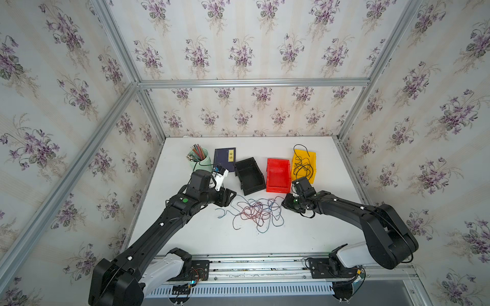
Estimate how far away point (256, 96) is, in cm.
106.3
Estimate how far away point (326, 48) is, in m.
0.874
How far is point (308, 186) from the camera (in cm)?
73.0
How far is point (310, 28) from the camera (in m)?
0.817
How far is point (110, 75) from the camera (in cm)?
79.5
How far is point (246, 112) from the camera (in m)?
1.145
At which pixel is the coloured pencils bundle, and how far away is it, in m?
(196, 153), 0.978 m
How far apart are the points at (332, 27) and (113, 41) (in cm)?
93.9
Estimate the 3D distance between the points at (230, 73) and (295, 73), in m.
0.337
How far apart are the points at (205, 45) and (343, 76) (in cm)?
71.2
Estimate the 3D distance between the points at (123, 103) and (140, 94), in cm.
18.3
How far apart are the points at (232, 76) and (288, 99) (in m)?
0.340
